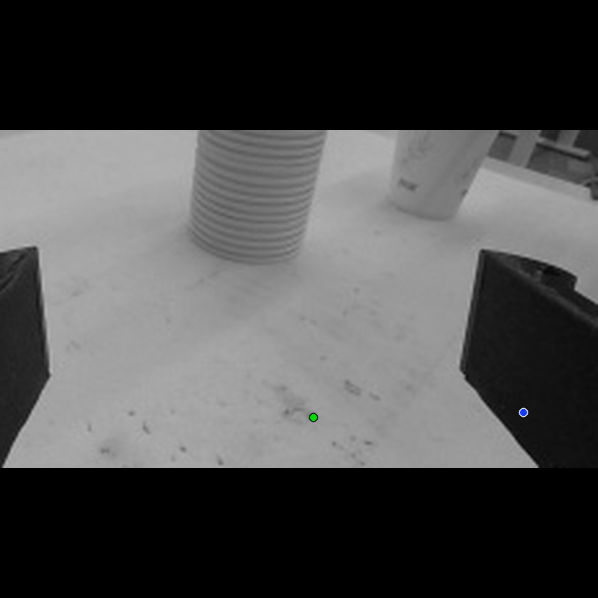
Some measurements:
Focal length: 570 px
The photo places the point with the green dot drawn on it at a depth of 9.2in.
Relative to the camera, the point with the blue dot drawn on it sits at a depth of 3.8in.
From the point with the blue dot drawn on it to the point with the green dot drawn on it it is 5.6in.
